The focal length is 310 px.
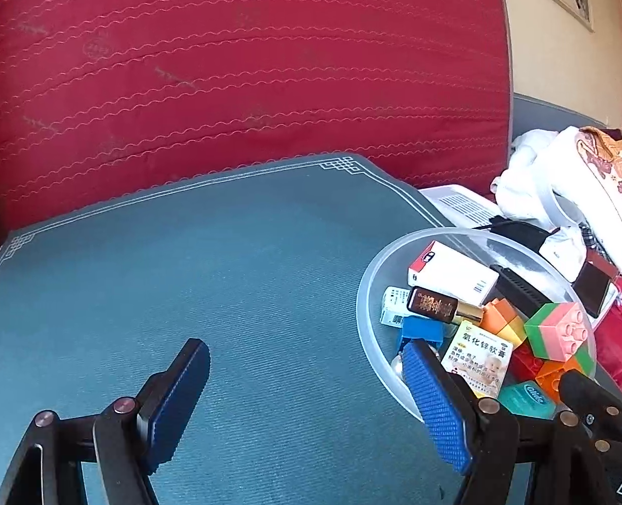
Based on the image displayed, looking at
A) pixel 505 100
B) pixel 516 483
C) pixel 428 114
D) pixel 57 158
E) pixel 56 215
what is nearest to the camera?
pixel 516 483

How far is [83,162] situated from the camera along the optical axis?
1.600ft

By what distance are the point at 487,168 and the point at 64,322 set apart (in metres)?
1.206

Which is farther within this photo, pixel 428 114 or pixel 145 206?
pixel 428 114

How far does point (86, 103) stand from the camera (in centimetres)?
44.0

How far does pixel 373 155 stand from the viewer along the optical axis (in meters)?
0.746

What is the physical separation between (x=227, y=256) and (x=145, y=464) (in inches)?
11.78

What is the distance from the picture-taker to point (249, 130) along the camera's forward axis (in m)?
0.607

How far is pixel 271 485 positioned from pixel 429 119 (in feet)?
2.896

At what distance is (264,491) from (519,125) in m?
1.592

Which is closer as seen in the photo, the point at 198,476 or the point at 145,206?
the point at 198,476

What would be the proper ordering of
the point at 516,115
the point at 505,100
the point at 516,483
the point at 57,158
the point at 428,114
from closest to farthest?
the point at 516,483 → the point at 57,158 → the point at 428,114 → the point at 505,100 → the point at 516,115

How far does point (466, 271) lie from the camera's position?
0.252 meters

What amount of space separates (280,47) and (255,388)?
63.7 cm

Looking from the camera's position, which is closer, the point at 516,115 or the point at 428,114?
the point at 428,114

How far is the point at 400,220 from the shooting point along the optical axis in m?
0.397

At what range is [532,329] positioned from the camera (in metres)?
0.180

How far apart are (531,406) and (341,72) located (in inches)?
27.83

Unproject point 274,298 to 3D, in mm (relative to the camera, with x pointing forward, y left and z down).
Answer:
(289, 35, 43)

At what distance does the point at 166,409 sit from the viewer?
0.070 m

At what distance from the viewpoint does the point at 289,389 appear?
212mm

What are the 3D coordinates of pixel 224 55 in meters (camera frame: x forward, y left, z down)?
(0.517, 0.172, -0.403)

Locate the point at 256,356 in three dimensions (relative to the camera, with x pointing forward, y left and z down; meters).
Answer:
(0.236, 0.044, 0.084)
